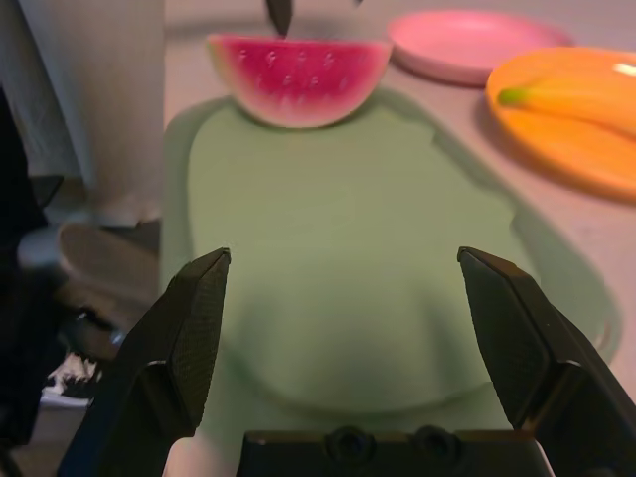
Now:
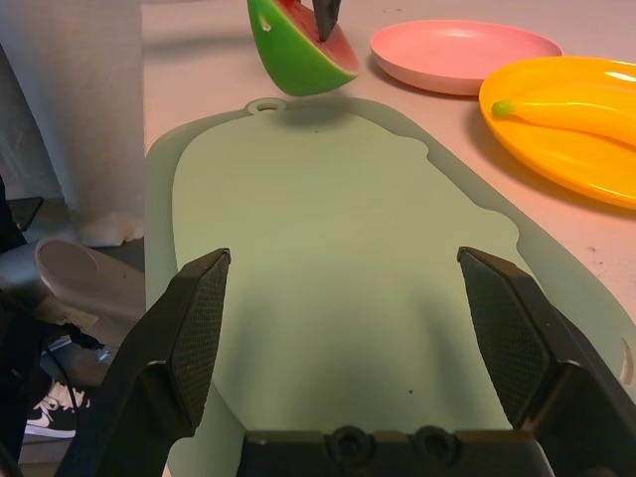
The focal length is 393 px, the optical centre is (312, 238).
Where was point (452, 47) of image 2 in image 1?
[466, 38]
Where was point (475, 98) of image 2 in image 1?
[483, 87]
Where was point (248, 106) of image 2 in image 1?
hidden
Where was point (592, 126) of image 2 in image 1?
[596, 117]
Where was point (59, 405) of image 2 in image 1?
[72, 375]
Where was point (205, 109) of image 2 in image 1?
[224, 90]
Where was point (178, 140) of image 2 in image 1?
[198, 117]
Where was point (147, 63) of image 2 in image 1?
[170, 44]
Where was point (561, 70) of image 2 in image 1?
[570, 62]
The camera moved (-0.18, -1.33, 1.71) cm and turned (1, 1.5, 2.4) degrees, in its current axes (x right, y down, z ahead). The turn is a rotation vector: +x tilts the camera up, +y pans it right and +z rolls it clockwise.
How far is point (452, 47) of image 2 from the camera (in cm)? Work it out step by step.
Match in image 1: (466, 38)
Lens distortion: small
Without the rotation = (466, 38) rotated by (-1, -1.5, -2.4) degrees = (445, 42)
Disparity in x = 445 - 452 = -7 px, too small to triangulate
Depth by eye ≈ 41.7 cm
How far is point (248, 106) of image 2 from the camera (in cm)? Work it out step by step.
Match in image 1: hidden, so can't triangulate
Depth by eye ≈ 32.8 cm
